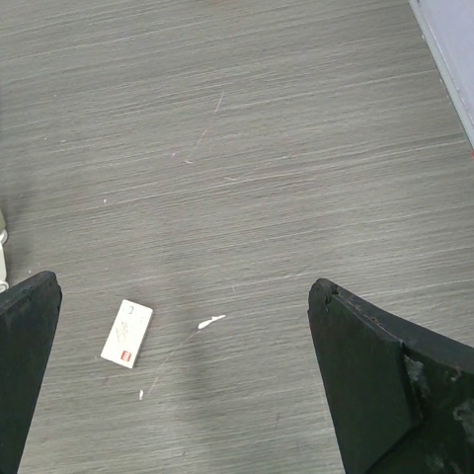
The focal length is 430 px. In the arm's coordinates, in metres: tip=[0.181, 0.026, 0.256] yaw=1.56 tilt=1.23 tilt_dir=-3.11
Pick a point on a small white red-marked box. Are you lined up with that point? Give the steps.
Small white red-marked box: pixel (133, 316)
Spot straight below the gripper: (218, 351)
Error right in the picture ≈ -0.074 m
Error up in the picture ≈ 0.029 m
Picture right, in the arm's axes = (cos(yaw), sin(yaw)) = (cos(1.56), sin(1.56)) = (0.011, 1.000)
Picture up, in the arm's axes = (-sin(yaw), cos(yaw)) = (-1.000, 0.011)
Move = error right × picture right + error up × picture up = -0.074 × (0.011, 1.000) + 0.029 × (-1.000, 0.011) = (-0.030, -0.074) m
New position = tip + move = (0.181, 0.026) + (-0.030, -0.074) = (0.151, -0.048) m
Length of the move = √((-0.030)² + (-0.074)²) = 0.080 m
Lined up (within 0.02 m)? 0.080 ≥ 0.02, so no
